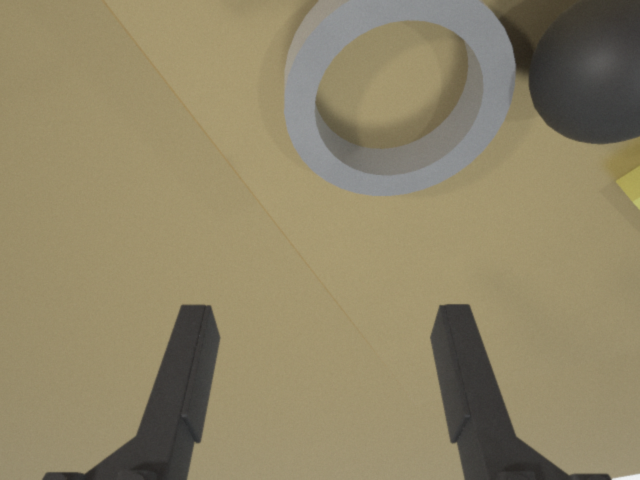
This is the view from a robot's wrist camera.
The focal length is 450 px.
<question>Distance from camera to the point at [462, 245] minus distance to the point at [251, 3]: what is it?</question>
<answer>My estimate is 11.5 centimetres.</answer>
<question>Could you tell me how far apart the point at [216, 417] and the point at [376, 217] really are?</question>
<answer>Estimated: 248.3 centimetres.</answer>
<question>Which is the far one, the point at [558, 118] or the point at [216, 417]?</question>
<answer>I think the point at [216, 417].</answer>
